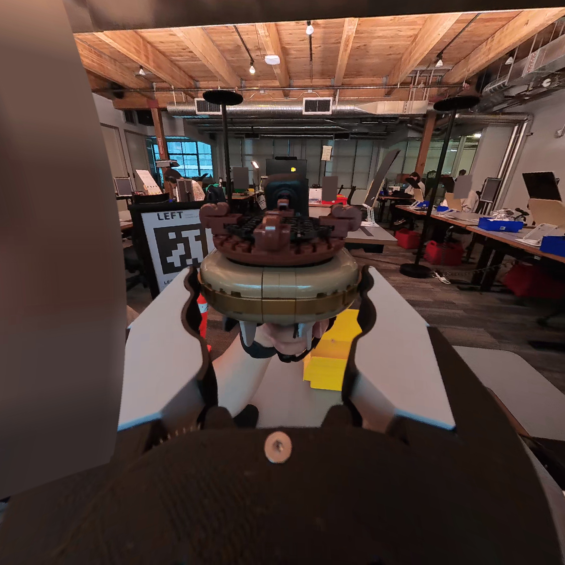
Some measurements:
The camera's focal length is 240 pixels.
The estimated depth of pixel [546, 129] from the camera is 16 feet.
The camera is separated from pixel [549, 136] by 16 feet.
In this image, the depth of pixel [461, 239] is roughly 13 feet.
